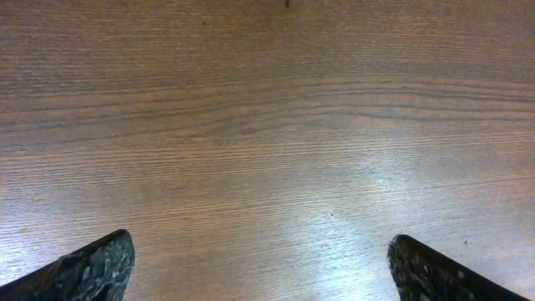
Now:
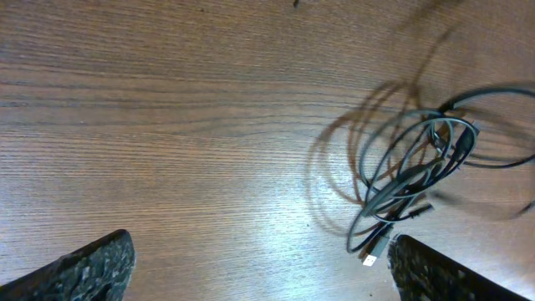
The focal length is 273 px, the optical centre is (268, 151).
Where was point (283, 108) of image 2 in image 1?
[290, 101]
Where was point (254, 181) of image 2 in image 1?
[272, 174]
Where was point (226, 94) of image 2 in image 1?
[234, 95]
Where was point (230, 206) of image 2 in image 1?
[252, 201]
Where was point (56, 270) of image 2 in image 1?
on the gripper
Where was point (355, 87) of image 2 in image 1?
[358, 73]
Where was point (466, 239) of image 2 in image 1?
[511, 220]
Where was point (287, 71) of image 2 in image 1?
[289, 66]
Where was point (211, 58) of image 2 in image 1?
[217, 65]
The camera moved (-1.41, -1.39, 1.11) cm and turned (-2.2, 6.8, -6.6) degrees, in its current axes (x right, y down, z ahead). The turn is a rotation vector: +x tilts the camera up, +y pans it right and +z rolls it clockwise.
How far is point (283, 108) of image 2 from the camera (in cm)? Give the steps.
Match in image 1: (290, 101)
Lens distortion: small
With the camera's turn undone = (290, 101) rotated by (2.2, -6.8, 6.6) degrees = (264, 91)
Disparity in x = 264 − 283 = -19 px
Pixels from centre = 264 − 268 = -4 px
Depth = (focal length × move right − pixels from centre × move ahead) / disparity = (273 × (-1.41) − (-4) × 1.11) / (-19) = (-384.93 − (-4.44)) / (-19) = -380.49 / (-19) = 20.0 cm
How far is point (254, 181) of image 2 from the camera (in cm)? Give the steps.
Match in image 1: (272, 174)
Lens distortion: small
With the camera's turn undone = (272, 174) rotated by (2.2, -6.8, 6.6) degrees = (238, 162)
Disparity in y = 162 − 181 = -19 px
Pixels from centre = 162 − 151 = 11 px
Depth = (focal length × move down − pixels from centre × move ahead) / disparity = (273 × (-1.39) − 11 × 1.11) / (-19) = (-379.47 − 12.21) / (-19) = -391.68 / (-19) = 20.6 cm
